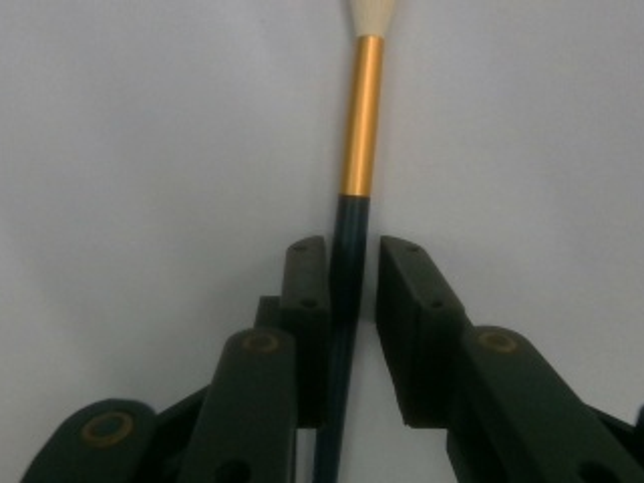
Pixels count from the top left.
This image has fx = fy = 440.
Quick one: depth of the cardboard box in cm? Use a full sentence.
I can't find the cardboard box in this picture.
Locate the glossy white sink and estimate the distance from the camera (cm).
The camera can't see the glossy white sink from here.
Locate the brush and estimate the distance from the camera (cm).
(355, 151), 8.6cm
